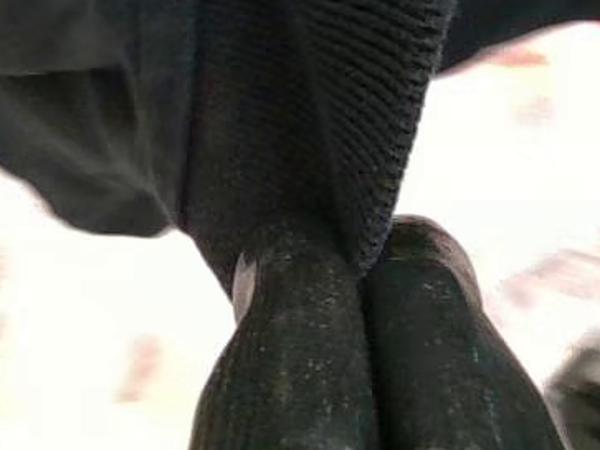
Q: How far do you reckon the point at column 223, row 22 is from the point at column 111, row 333, in cm? No need to be exact.
A: 69
Q: Determine whether the point at column 223, row 22 is positioned farther from the camera than the point at column 111, row 333.
A: no
Q: Compute the depth of the point at column 508, row 270 in camera coordinates. Use cm. No need to be exact.
A: 86
Q: What is the direct line distance between the point at column 52, row 296 and the point at column 508, row 270, in cm? No need to be exact.
A: 56
Q: How far back from the lens is the point at column 167, row 369, in cm? No need to be exact.
A: 74
